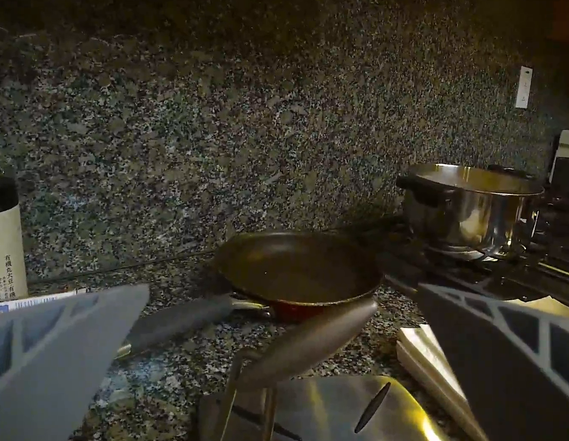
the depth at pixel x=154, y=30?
~46.7 centimetres
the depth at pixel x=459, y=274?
~54.4 centimetres
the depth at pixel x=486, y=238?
~55.7 centimetres
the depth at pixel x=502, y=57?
~95.2 centimetres
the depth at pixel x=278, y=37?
~57.1 centimetres
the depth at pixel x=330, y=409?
~31.7 centimetres
